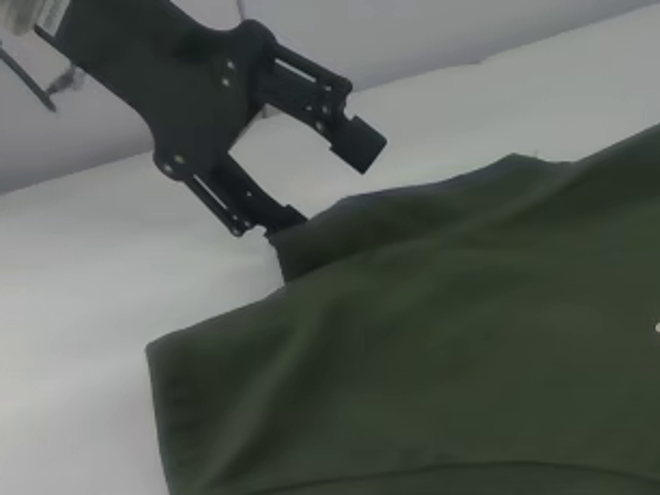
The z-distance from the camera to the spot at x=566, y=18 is 1029 mm.
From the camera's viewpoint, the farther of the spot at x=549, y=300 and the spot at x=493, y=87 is the spot at x=493, y=87.
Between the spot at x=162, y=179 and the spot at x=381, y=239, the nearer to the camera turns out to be the spot at x=381, y=239.
